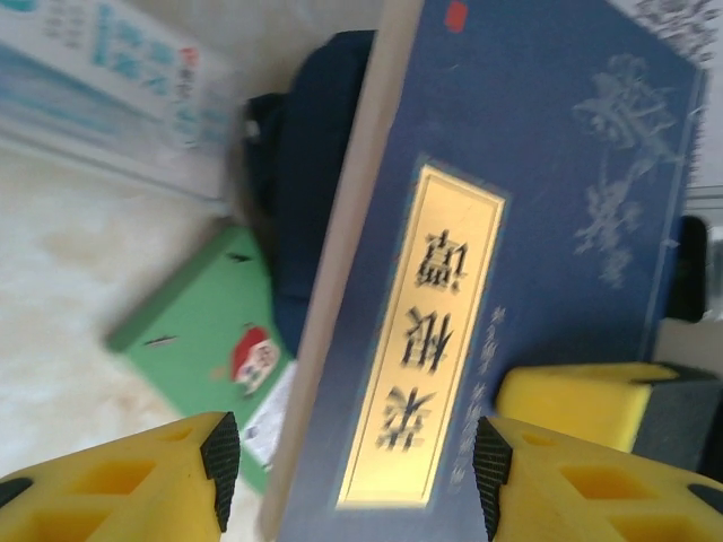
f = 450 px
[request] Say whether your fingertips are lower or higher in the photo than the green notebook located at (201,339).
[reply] The fingertips are lower in the photo.
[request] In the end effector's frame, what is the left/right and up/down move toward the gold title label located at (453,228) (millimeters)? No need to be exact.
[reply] The in-plane displacement from the gripper axis to the gold title label located at (453,228) amounts to 27 millimeters right and 28 millimeters up.
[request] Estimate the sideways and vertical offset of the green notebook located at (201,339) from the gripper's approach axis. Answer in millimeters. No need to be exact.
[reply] Aligning the claw with the green notebook located at (201,339) in the gripper frame takes 78 millimeters left and 55 millimeters down.
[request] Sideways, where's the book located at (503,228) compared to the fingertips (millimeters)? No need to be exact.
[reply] For the book located at (503,228): 44 millimeters right.
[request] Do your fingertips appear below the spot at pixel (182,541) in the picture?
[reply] Nope.
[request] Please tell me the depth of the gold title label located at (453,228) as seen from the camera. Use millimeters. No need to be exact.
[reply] The gold title label located at (453,228) sits about 127 millimeters away.
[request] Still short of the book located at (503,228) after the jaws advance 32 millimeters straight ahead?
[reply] Yep
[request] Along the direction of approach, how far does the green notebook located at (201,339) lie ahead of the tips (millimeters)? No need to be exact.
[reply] About 116 millimeters, forward only.
